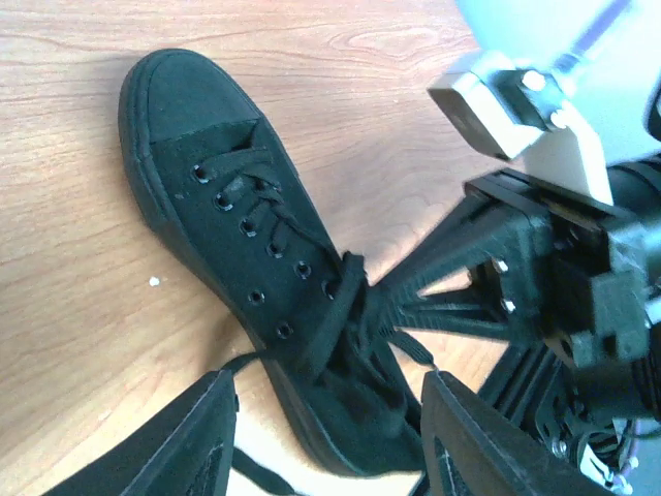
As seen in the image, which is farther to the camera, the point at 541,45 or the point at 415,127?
the point at 541,45

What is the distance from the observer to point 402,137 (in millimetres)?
373

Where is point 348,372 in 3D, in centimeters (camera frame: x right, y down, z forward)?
(0.9, 5.2, 17.1)

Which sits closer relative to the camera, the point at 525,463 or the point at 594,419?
the point at 525,463

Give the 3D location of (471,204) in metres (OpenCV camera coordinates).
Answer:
(0.070, -0.022, 0.196)

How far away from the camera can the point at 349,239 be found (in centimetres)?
29.0

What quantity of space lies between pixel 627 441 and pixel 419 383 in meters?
0.280

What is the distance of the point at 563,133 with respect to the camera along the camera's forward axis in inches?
6.15

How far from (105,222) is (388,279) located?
140mm

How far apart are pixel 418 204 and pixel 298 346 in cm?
21.6

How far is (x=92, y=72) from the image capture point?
21.6cm

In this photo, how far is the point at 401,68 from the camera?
415 millimetres

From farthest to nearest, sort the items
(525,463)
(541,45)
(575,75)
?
1. (541,45)
2. (575,75)
3. (525,463)

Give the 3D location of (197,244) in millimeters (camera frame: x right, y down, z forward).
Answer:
(-59, -3, 185)

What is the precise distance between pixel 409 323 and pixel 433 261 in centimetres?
3.3

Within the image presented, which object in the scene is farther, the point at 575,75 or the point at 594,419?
the point at 594,419

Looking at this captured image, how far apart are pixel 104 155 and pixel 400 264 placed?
16.0 cm

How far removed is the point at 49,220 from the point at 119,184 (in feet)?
0.121

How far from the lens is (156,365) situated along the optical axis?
0.188 meters

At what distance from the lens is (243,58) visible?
0.938ft

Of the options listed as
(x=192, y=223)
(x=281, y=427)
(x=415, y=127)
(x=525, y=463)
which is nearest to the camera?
(x=525, y=463)

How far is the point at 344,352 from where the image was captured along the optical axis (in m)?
0.173

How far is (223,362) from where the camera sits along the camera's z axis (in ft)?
0.681
